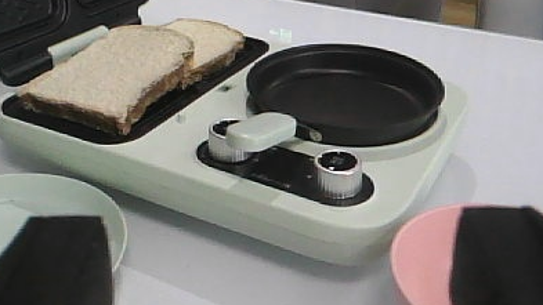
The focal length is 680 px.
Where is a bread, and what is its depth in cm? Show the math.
Pixel: (105, 87)
Opposite edges: (63, 117), (188, 38)
Apparent size = sqrt((188 - 63)**2 + (117 - 38)**2) = 148 px
Real size ~ 13.1 cm
Distance from the camera = focal length * real size / apparent size = 680 * 13.1 / 148 = 60.2 cm
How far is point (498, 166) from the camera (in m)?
0.601
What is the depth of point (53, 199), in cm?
52.5
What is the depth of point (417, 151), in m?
0.503
